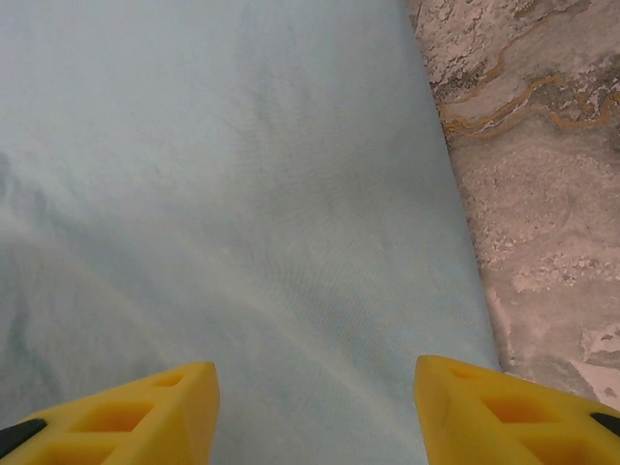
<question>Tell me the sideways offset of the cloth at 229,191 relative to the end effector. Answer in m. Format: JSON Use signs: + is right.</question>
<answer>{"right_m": -0.040}</answer>
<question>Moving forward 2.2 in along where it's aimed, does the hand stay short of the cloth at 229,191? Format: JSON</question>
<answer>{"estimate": true}</answer>
